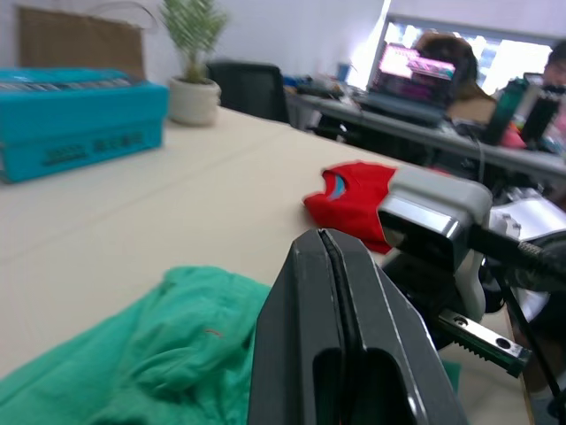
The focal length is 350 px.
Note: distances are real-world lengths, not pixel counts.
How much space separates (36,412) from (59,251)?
0.164m

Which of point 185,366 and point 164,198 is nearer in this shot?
point 185,366

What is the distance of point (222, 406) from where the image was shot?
17.0cm

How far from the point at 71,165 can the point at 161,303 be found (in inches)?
12.08

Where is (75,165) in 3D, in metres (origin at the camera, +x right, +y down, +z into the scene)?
(-0.259, -0.057, 0.433)

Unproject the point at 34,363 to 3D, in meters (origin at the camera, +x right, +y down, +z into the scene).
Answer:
(-0.134, 0.083, 0.186)

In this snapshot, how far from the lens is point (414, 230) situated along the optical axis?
0.558 feet

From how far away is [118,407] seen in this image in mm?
159

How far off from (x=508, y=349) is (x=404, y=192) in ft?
0.304

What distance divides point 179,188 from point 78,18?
0.382 meters

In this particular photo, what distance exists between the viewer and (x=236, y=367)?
7.32 inches

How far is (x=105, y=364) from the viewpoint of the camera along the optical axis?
185 millimetres

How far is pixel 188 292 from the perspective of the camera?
0.222 m

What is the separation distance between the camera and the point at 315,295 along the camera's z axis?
0.217 ft

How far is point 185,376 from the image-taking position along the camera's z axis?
16.7cm

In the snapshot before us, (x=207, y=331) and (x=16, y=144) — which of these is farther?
(x=16, y=144)

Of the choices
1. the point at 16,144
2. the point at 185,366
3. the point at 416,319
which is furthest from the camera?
the point at 16,144

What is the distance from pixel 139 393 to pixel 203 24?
2.214ft

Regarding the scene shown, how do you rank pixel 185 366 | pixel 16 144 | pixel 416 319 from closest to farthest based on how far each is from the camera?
pixel 416 319
pixel 185 366
pixel 16 144

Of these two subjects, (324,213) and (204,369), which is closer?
(204,369)

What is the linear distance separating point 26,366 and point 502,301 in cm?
29.0

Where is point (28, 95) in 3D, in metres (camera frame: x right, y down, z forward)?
(-0.263, -0.120, 0.357)

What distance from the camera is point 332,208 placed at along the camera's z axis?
40.4 centimetres
